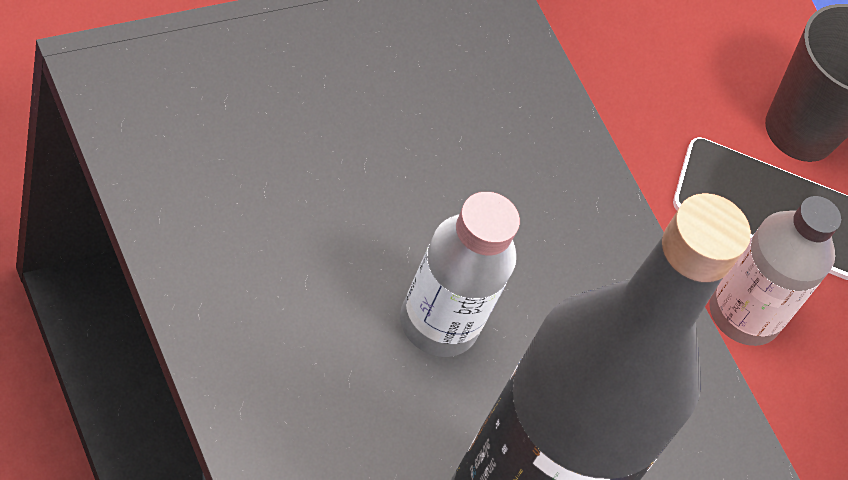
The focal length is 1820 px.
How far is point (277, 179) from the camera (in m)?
1.03
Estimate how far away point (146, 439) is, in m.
1.20
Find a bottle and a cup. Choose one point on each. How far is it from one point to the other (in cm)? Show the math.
Bottle: pixel (613, 363), depth ≈ 75.7 cm
Cup: pixel (811, 93), depth ≈ 139.9 cm
Difference across the image ≈ 27.3 cm
Depth difference = 139.9 - 75.7 = 64.2 cm
Total distance = √(difference across the image² + depth difference²) = √(27.3² + 64.2²) = 69.8 cm
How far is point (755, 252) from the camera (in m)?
1.30
